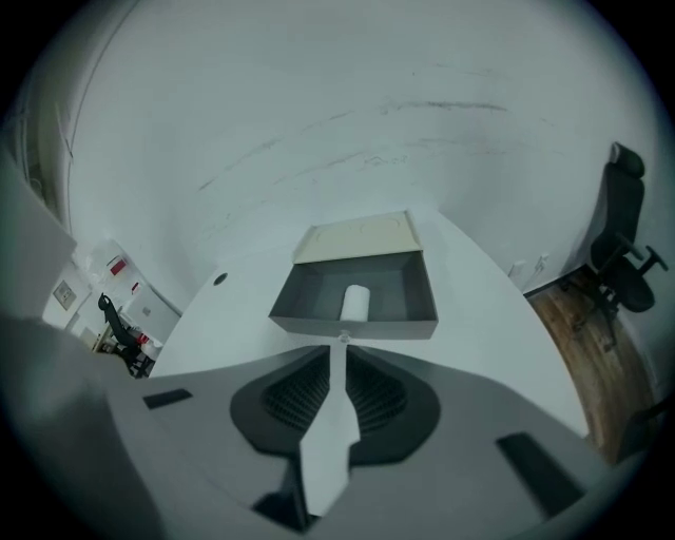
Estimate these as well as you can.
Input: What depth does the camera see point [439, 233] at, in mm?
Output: 352 mm.
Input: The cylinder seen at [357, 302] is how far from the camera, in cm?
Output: 23.1 cm.
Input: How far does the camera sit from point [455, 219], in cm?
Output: 43.9 cm.
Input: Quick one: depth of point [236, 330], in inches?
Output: 11.9 in.
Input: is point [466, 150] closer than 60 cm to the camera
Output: Yes.
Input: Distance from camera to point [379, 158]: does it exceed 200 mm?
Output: Yes.
